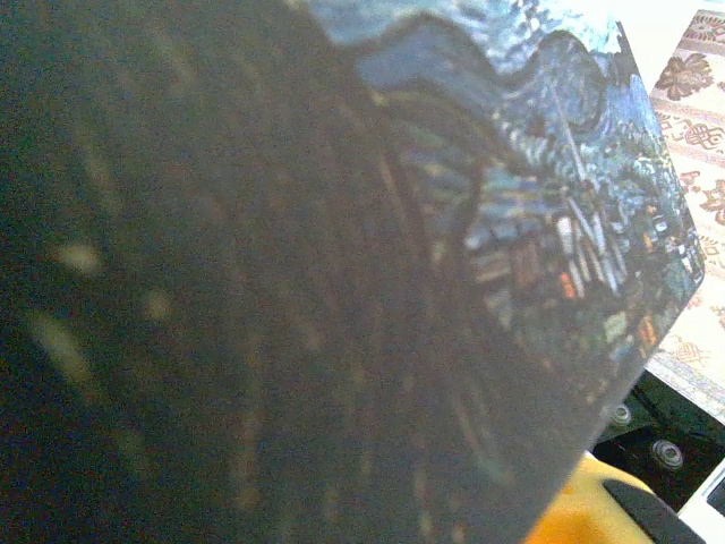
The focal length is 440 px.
need distance the spot at pixel <526, 492> to the spot at pixel <487, 143>
(Unit: inches) 1.8 in
Depth of the spot at pixel <324, 252> from the viewer? (Unit: inches) 1.8 in
Camera distance of the spot at pixel <576, 249>? (Unit: inches) 2.6 in
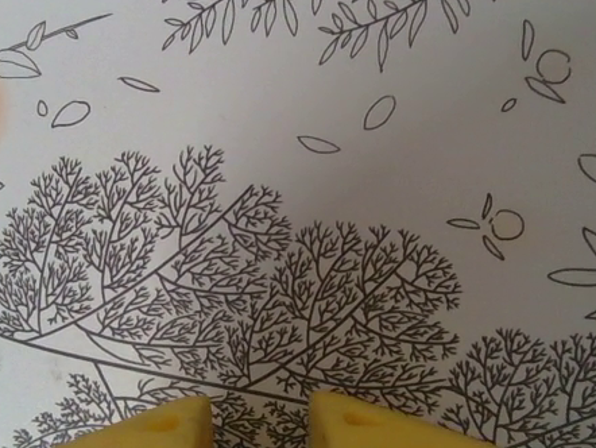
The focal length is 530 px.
need distance the spot at pixel <456, 50> to the spot at pixel <101, 288>
(Unit: inches) 3.1 in
Depth of the spot at pixel <101, 288> from the viewer? (Unit: inches) 3.9 in
Camera distance of the spot at pixel <6, 119>? (Unit: inches) 4.0 in
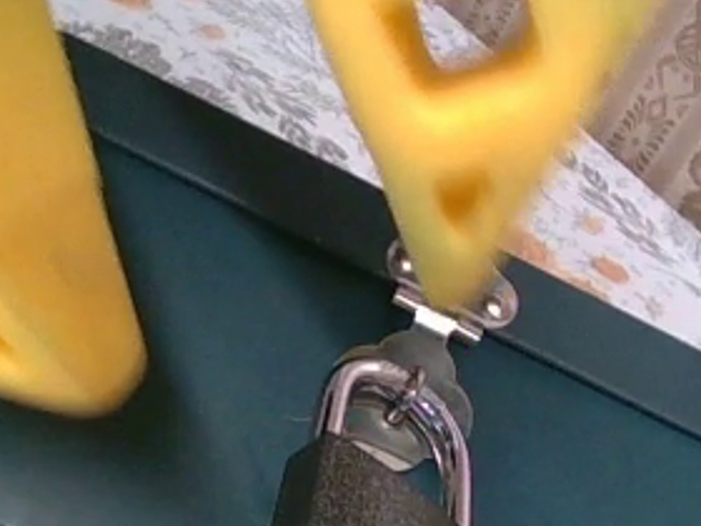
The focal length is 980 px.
need distance the spot at pixel <459, 43> to the spot at pixel <148, 427>
(Unit: inches) 21.4 in
Depth of the spot at pixel <459, 43> from the viewer? (Unit: inches) 25.5 in
Camera distance of the spot at pixel <148, 427>? (Unit: inches) 5.4 in
